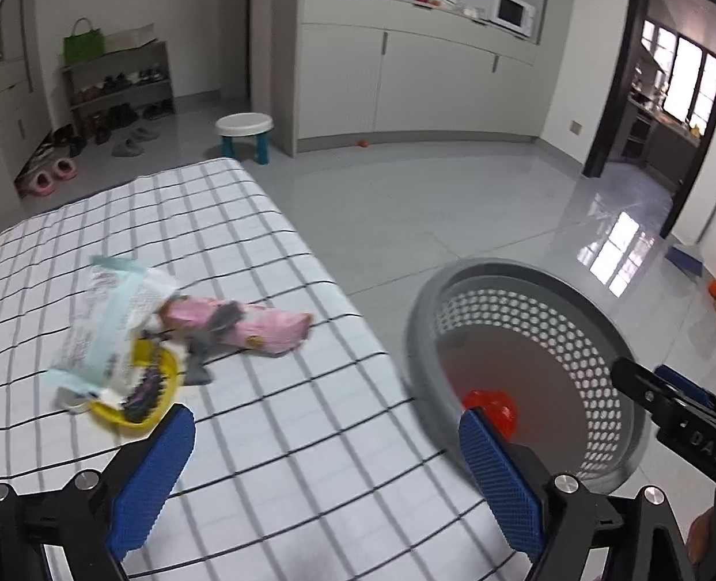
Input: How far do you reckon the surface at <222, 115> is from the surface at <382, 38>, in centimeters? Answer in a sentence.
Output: A string stretched from the surface at <222, 115> to the surface at <382, 38> would measure 126.1 centimeters.
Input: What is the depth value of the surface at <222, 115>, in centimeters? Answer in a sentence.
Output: The surface at <222, 115> has a depth from the camera of 205.9 centimeters.
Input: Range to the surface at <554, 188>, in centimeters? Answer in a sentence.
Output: The surface at <554, 188> lies at roughly 179.3 centimeters from the camera.
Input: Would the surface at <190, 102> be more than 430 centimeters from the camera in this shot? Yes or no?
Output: no
